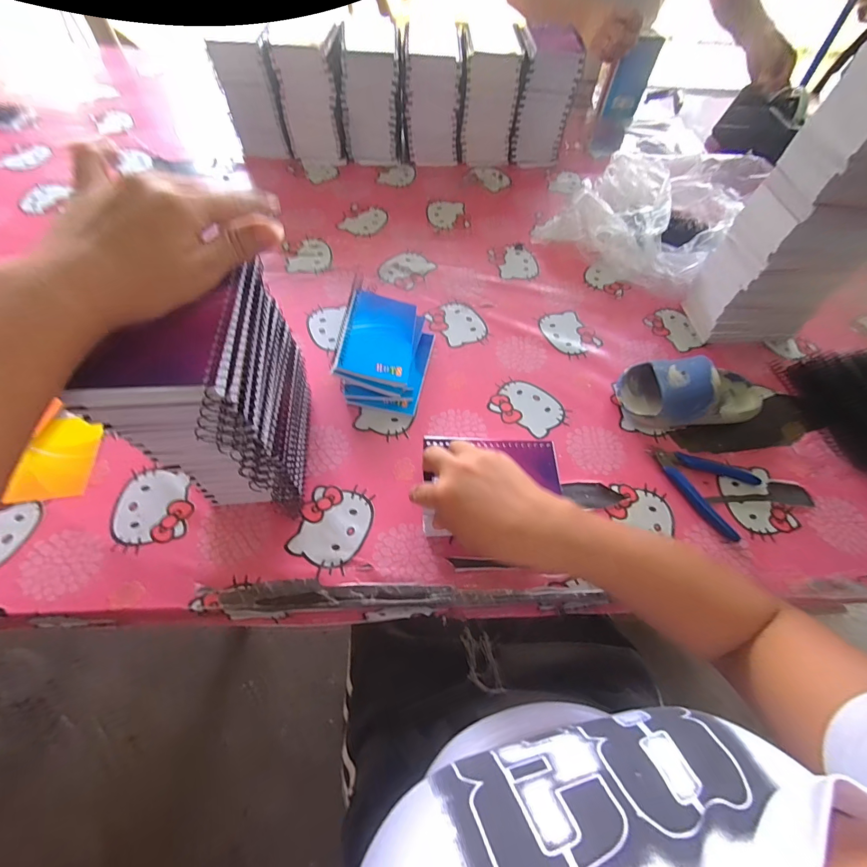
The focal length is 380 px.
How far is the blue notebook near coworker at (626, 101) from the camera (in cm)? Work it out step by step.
Edge pixels: (650, 30), (595, 155)
Physical size parallel to the image plane ≈ 31.0 cm
Size in pixels = √((650 - 595)² + (155 - 30)²) = 137 px
Depth = focal length · physical size / size in pixels = 380 · 31.0 / 137 = 86.0 cm
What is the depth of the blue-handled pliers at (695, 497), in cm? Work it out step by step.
Edge pixels: (659, 450), (756, 486)
Physical size parallel to the image plane ≈ 11.5 cm
Size in pixels = √((756 - 659)² + (486 - 450)²) = 103 px
Depth = focal length · physical size / size in pixels = 380 · 11.5 / 103 = 42.4 cm
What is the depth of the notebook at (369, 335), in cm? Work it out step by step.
Edge pixels: (391, 298), (368, 385)
Physical size parallel to the image plane ≈ 10.9 cm
Size in pixels = √((391 - 368)² + (385 - 298)²) = 90 px
Depth = focal length · physical size / size in pixels = 380 · 10.9 / 90 = 46.0 cm
